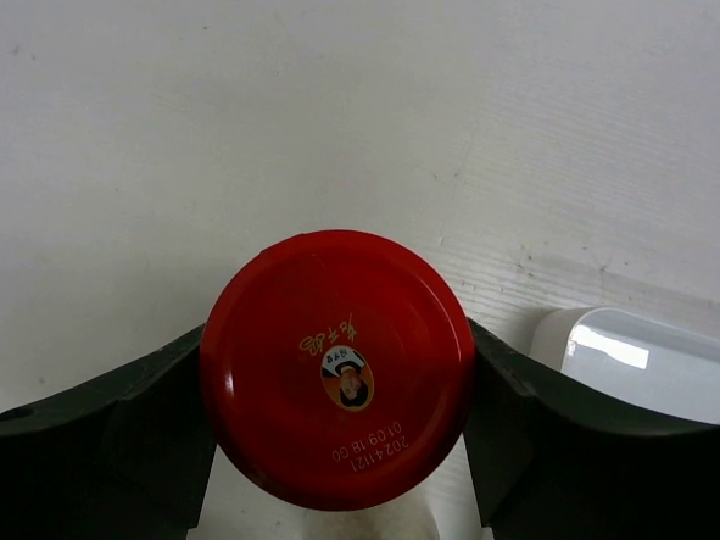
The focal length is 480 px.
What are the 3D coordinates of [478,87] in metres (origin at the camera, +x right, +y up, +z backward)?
(0.065, 0.100, -0.261)

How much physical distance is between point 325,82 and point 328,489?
0.214m

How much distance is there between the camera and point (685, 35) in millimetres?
267

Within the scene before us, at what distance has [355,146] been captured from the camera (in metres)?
0.255

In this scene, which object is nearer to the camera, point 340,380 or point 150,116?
point 340,380

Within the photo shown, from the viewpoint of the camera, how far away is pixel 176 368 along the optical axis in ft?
0.336

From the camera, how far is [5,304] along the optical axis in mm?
242

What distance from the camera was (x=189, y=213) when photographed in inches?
9.83

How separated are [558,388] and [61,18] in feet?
1.014

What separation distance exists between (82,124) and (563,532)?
0.926ft

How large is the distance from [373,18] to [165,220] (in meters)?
0.158

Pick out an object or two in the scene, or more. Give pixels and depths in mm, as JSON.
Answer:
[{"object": "red-capped bottle", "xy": [342, 384], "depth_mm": 111}]

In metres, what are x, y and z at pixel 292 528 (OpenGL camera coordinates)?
(-0.034, -0.129, -0.234)

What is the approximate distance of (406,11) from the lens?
10.40 inches

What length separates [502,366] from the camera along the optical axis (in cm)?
10.1

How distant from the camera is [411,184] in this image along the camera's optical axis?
25.4 cm

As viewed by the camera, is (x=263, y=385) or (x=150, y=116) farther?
(x=150, y=116)
